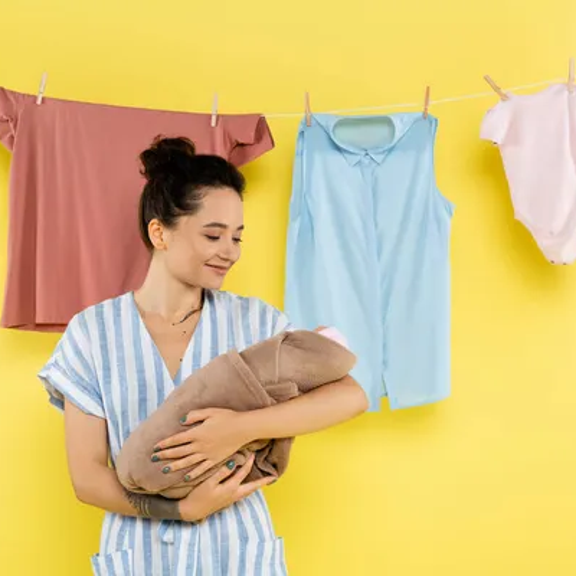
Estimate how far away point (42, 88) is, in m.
2.12
